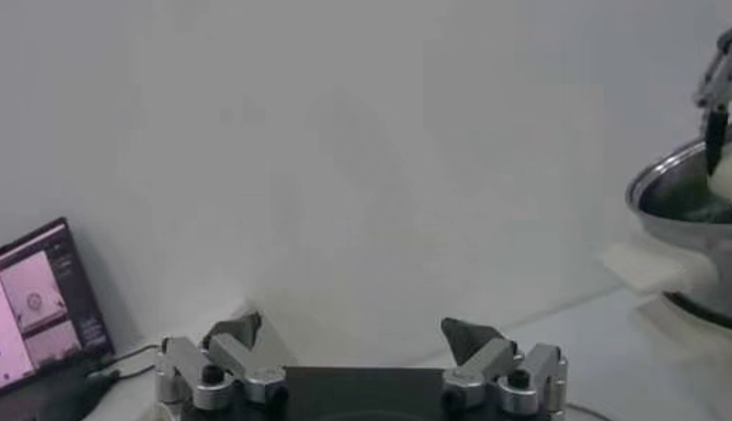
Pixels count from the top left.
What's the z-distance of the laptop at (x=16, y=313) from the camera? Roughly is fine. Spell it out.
Seventy-nine centimetres
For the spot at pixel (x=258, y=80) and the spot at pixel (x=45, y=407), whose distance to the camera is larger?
The spot at pixel (x=258, y=80)
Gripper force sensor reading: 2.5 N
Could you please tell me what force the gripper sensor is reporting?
The gripper force sensor is reporting 2.5 N.
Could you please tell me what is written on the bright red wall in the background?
The wall is actually a plain pale grey or white, and I can't see any writing on it.
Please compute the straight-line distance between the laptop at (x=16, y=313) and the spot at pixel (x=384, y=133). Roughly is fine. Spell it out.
Seventy-three centimetres
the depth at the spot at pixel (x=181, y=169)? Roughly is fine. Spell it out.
Seventy-five centimetres
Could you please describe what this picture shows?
A robot gripper's two metal-jointed fingers are at the bottom of the view in front of a plain pale wall, with a lit screen on the left and a metal pot on a white surface on the right, where part of another mechanical arm reaches in.
